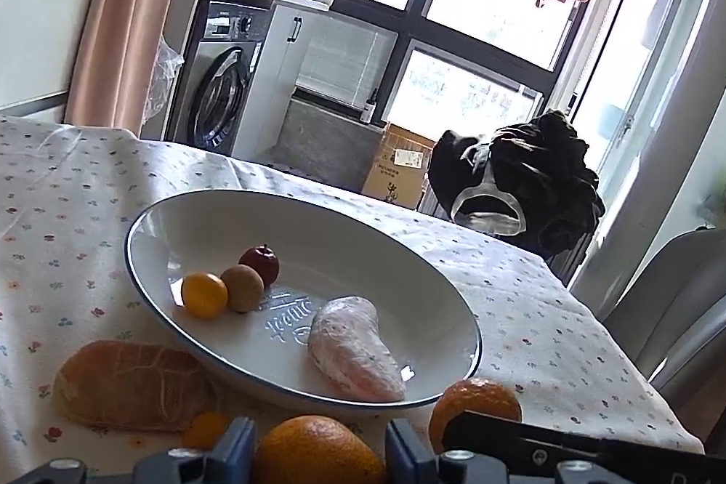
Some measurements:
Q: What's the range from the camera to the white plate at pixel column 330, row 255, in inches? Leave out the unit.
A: 14.3
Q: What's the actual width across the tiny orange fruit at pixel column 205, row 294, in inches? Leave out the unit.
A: 1.0
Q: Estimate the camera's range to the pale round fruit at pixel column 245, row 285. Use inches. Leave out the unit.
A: 11.4
